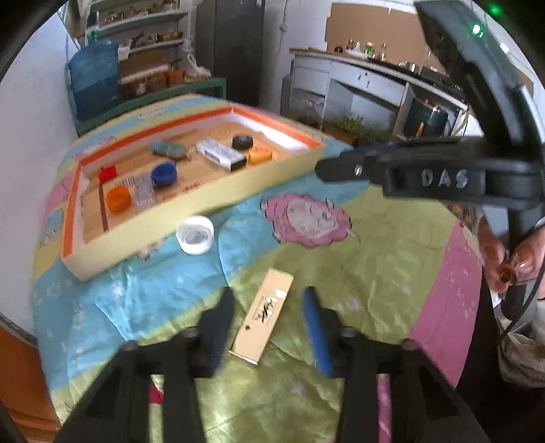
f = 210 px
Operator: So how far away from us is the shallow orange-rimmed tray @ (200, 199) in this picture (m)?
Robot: That's 0.165 m.
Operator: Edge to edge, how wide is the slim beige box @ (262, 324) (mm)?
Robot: The slim beige box @ (262, 324): about 18 mm.
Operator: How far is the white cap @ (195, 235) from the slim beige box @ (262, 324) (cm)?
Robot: Straight line: 9.0 cm.
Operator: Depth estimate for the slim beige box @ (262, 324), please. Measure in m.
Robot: Its depth is about 0.111 m.
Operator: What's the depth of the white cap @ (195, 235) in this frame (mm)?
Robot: Maybe 161 mm.
